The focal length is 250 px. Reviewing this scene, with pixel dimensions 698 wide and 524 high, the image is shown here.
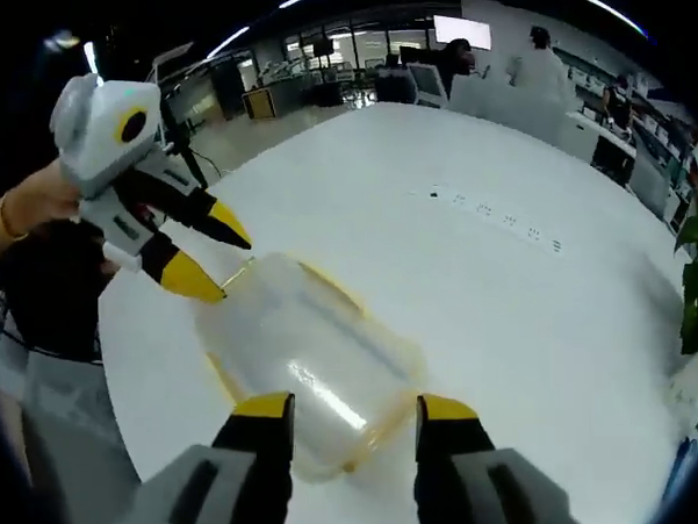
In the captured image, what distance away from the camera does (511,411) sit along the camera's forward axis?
0.15 meters

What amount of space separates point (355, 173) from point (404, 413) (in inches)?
15.33

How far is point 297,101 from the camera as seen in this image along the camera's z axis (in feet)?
12.26

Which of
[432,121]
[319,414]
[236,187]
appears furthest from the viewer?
[432,121]

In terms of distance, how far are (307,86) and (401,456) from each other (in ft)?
16.47

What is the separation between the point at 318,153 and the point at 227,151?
3.02m

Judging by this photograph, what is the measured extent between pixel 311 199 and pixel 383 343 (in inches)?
10.54

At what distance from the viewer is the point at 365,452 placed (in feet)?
0.50

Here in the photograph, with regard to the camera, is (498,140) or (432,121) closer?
(498,140)

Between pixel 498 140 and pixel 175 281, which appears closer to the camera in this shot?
pixel 175 281

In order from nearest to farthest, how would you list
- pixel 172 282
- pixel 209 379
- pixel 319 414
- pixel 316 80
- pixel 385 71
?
pixel 172 282
pixel 319 414
pixel 209 379
pixel 385 71
pixel 316 80

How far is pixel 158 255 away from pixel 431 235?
0.29m

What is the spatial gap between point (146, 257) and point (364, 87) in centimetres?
465.7

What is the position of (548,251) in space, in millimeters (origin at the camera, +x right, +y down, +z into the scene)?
(282, -20, 261)

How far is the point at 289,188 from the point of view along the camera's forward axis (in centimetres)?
42.8

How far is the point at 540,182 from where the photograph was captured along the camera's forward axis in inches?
14.74

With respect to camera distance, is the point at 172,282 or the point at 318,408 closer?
the point at 172,282

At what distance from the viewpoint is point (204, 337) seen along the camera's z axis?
0.24 m

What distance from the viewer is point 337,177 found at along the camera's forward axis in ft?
1.41

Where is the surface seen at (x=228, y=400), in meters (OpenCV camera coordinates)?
(-0.123, 0.137, 0.196)

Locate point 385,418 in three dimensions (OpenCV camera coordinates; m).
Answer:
(0.029, 0.127, 0.167)

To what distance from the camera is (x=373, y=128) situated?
1.978 feet

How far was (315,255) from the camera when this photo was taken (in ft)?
1.01
